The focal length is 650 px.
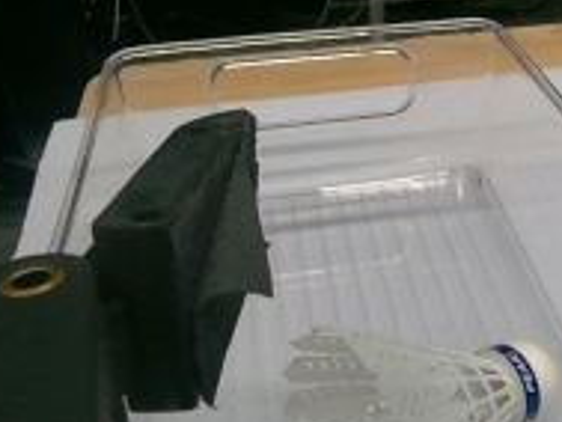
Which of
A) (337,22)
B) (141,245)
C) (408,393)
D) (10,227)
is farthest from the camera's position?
(337,22)

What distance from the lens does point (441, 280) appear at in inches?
10.04

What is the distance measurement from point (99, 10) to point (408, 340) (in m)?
1.691

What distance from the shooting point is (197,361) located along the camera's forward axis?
8.7 centimetres

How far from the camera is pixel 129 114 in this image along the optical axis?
0.907 feet

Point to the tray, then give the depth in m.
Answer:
(316,49), 0.263 m

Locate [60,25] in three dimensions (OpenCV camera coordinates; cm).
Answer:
(-45.9, -39.7, 147.2)

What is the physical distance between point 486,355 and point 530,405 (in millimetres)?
19

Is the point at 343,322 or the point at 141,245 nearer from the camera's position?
the point at 141,245

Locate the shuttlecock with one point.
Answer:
(405,417)

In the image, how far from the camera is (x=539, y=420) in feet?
0.661

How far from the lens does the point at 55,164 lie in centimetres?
35.1

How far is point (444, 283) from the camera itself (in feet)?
0.833

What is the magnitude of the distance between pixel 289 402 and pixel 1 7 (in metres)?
1.270

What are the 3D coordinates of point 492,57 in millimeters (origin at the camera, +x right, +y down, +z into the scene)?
(88, -64, 259)

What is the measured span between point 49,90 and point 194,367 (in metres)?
1.484

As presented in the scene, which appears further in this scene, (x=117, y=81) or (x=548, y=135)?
(x=117, y=81)

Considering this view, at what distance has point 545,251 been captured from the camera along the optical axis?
25.9 cm

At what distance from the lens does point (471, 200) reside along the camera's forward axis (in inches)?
11.43
